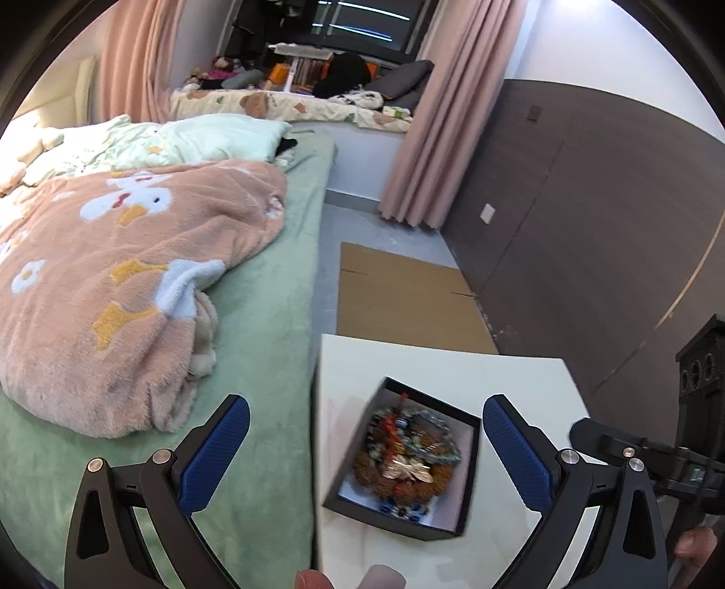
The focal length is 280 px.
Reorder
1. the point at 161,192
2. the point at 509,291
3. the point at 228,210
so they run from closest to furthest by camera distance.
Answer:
the point at 161,192 < the point at 228,210 < the point at 509,291

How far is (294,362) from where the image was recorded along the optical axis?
29.8cm

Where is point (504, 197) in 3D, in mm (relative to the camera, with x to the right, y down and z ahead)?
(683, -578, 1159)

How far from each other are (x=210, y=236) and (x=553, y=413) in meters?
0.562

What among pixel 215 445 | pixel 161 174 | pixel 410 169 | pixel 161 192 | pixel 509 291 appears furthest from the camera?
pixel 410 169

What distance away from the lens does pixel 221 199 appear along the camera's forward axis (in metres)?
0.371

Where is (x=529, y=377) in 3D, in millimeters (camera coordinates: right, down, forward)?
(261, 99, 379)

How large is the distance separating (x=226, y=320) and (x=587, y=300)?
96.1 centimetres

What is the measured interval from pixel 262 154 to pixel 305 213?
23.9cm

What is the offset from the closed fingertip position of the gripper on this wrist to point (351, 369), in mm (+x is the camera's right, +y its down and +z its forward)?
(-14, 26, 178)

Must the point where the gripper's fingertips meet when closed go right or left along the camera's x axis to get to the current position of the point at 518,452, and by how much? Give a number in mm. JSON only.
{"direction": "right", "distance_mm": 52}

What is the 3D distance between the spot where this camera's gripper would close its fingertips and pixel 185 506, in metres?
0.095

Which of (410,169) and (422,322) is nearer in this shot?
(422,322)

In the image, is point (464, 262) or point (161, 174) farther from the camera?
point (464, 262)

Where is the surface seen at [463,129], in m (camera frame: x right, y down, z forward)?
(0.561, -1.056, 1.261)

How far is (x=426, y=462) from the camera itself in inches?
8.68

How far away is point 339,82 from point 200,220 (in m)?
1.693

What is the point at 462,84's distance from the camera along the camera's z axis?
40.59 inches

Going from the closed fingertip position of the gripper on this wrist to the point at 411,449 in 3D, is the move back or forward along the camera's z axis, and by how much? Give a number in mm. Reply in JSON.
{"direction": "forward", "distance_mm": 95}

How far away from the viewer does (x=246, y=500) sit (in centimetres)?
17.8

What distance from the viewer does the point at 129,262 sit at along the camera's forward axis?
0.206 meters

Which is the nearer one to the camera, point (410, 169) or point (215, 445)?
point (215, 445)

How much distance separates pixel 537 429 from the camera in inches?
3.06

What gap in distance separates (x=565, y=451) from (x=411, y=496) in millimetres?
158

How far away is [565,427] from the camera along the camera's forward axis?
1.055ft

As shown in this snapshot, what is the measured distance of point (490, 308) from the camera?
3.931ft

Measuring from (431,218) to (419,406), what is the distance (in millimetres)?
1632
